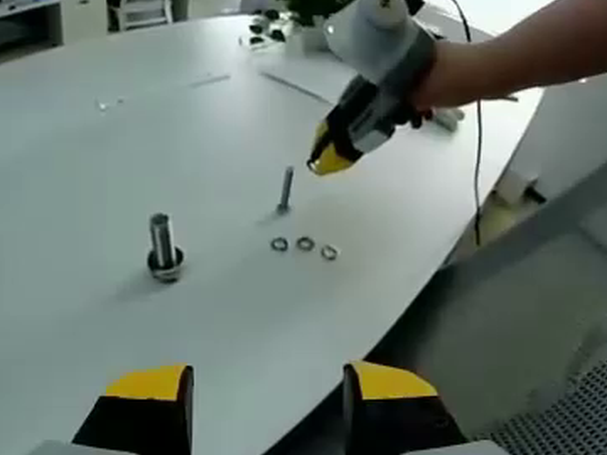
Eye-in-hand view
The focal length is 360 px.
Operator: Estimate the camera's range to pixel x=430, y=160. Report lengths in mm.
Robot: 590 millimetres.
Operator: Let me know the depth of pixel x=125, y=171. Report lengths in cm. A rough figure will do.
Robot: 43 centimetres.
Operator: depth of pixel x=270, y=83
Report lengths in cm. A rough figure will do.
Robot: 73 centimetres.
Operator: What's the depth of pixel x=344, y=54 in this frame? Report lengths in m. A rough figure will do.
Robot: 0.26 metres.
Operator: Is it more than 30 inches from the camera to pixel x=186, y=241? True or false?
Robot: False.
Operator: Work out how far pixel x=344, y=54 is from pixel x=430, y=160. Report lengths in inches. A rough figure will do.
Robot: 15 inches.
